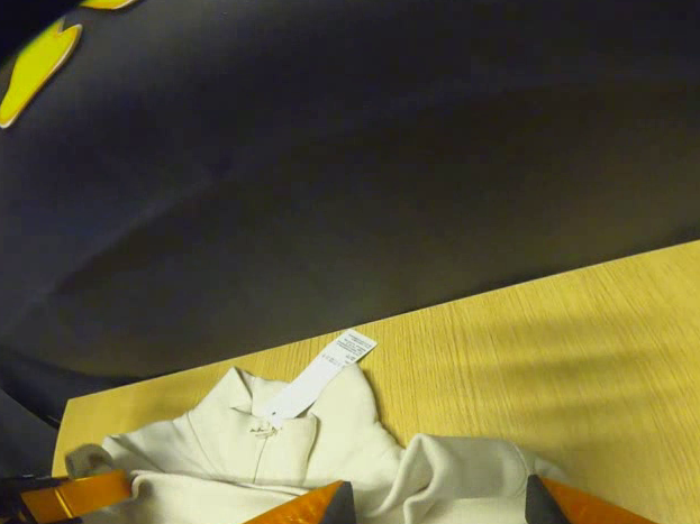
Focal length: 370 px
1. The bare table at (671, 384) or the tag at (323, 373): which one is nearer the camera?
The bare table.
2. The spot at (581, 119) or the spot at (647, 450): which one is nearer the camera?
The spot at (647, 450).
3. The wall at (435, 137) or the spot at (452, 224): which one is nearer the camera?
The wall at (435, 137).
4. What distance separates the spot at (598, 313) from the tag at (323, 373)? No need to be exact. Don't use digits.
Two hundred fifty-four millimetres.
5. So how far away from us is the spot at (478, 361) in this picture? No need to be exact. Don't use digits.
Two hundred sixty-four millimetres.
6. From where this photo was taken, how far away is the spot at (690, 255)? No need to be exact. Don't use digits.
Two hundred forty-eight millimetres.
